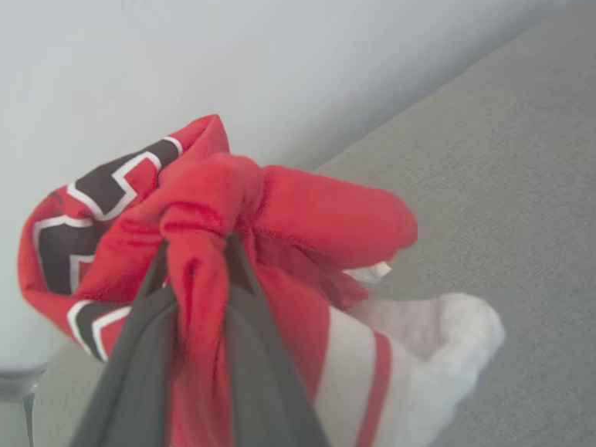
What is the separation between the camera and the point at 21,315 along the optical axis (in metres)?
0.597

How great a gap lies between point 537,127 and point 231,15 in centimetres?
36.5

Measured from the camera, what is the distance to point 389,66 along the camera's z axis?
63.3 centimetres

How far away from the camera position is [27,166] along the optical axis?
404 millimetres

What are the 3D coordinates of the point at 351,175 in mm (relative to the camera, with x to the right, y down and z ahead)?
(63, -59, 479)

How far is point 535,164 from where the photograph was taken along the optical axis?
1.451ft

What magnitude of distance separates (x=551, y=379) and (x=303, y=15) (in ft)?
1.486

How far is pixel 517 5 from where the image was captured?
2.275ft

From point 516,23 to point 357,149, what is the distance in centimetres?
46.6

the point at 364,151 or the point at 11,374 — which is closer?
the point at 364,151

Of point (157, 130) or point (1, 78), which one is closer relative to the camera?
point (1, 78)

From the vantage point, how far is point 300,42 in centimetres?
50.0

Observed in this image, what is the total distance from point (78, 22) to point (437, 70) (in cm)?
59.6

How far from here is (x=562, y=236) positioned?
0.401m

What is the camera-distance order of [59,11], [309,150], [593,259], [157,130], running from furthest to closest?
[309,150], [157,130], [593,259], [59,11]

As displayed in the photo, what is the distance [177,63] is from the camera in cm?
42.2

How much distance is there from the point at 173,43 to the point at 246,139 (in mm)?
200

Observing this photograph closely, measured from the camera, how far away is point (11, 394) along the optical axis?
70.5cm

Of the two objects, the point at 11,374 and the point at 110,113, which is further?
the point at 11,374

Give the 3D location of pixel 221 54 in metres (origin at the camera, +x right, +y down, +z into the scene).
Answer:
(-0.093, -0.209, 0.446)

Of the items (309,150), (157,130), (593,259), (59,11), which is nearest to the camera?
(59,11)

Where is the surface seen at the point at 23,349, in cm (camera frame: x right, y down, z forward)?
(-55.6, 26.3, 67.8)

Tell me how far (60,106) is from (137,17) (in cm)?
13.2
